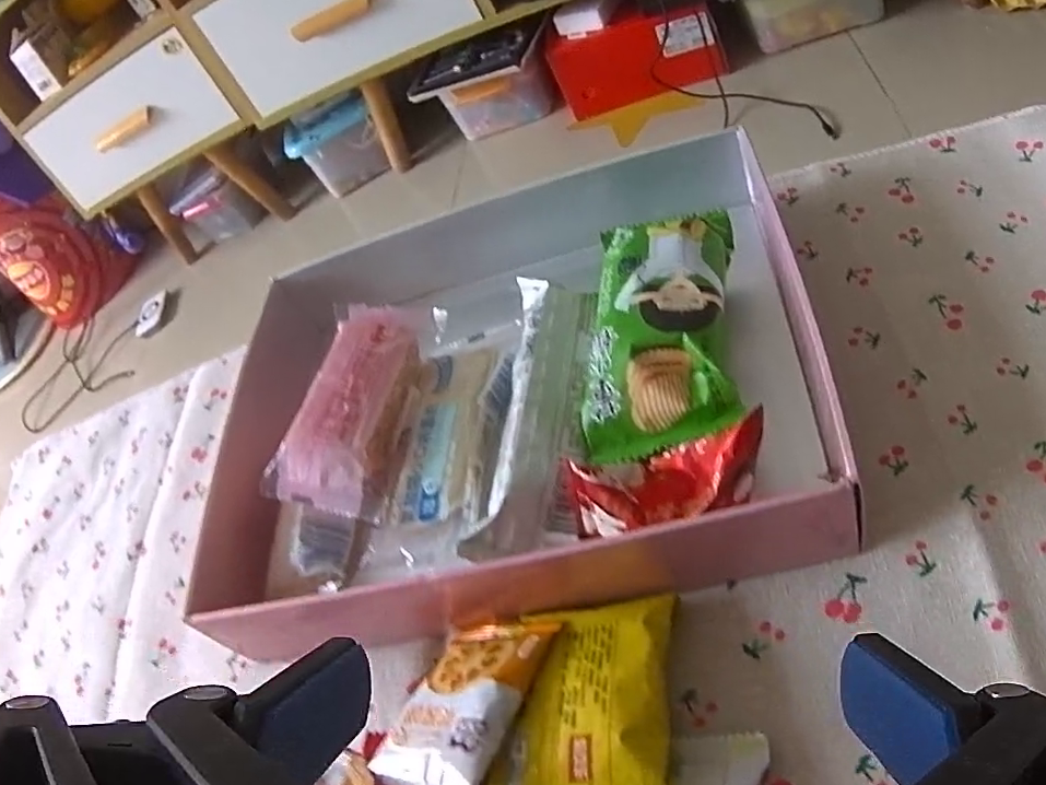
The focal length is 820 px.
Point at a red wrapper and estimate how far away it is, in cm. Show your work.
Pixel: (710, 472)
Opposite edges: (575, 505), (759, 452)
Apparent size = sqrt((759 - 575)^2 + (505 - 452)^2) = 191 px
Actual size ≈ 6.2 cm
Distance = focal length * actual size / apparent size = 820 * 6.2 / 191 = 26.6 cm
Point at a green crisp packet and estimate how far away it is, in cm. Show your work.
Pixel: (661, 389)
Opposite edges: (593, 341), (723, 333)
Apparent size = sqrt((723 - 593)^2 + (341 - 333)^2) = 130 px
Actual size ≈ 4.7 cm
Distance = focal length * actual size / apparent size = 820 * 4.7 / 130 = 29.6 cm
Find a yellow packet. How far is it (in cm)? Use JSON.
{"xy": [577, 778], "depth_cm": 22.0}
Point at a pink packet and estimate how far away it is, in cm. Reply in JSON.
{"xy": [333, 458], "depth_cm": 30.6}
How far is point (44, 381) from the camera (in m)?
1.285
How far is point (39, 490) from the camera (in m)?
0.461
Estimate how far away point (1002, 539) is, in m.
0.245
